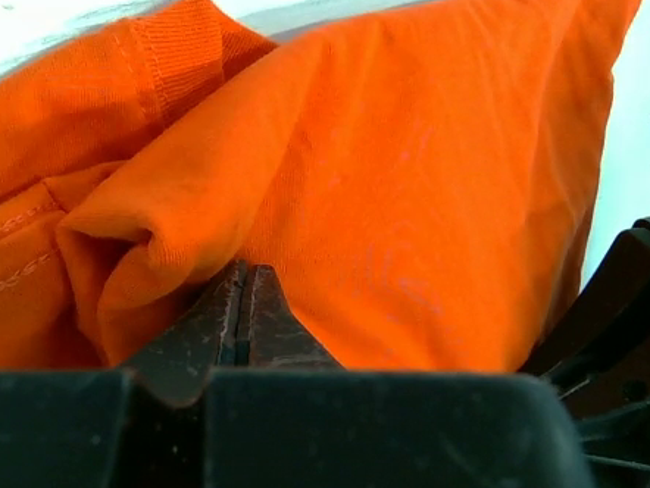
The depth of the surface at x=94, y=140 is 115 mm.
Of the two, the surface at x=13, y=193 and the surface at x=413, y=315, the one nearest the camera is the surface at x=13, y=193.
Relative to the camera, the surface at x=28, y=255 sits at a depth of 101 mm.
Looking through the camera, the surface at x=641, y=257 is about 227 mm away.
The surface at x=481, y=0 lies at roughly 196 mm from the camera.
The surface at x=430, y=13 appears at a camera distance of 178 mm.
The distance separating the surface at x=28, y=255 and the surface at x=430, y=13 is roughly 137 mm.
